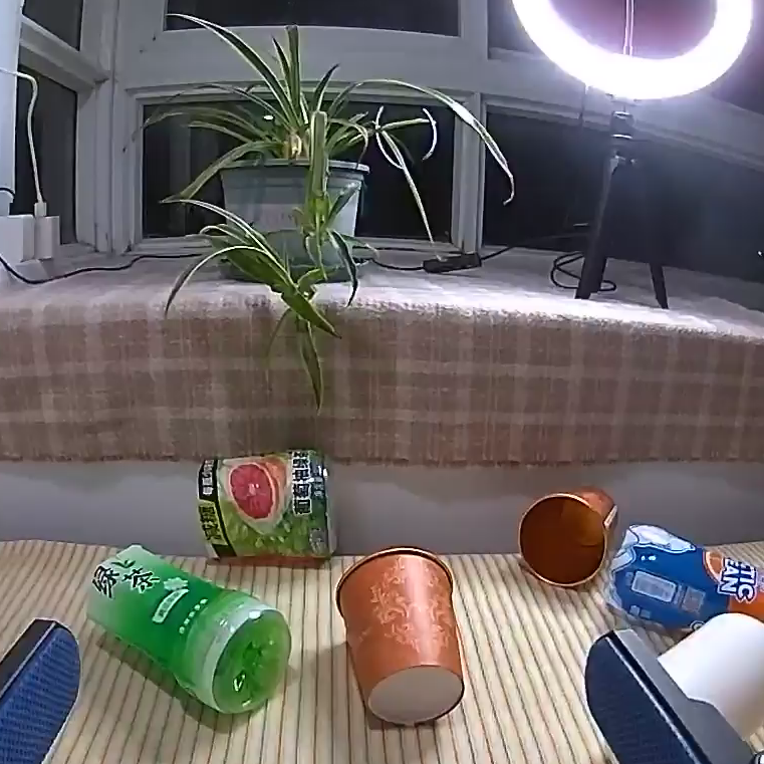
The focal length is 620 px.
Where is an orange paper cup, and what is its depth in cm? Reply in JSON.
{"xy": [406, 635], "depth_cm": 30.3}
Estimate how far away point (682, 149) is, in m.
1.086
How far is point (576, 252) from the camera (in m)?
1.179
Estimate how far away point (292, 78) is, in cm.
50.6
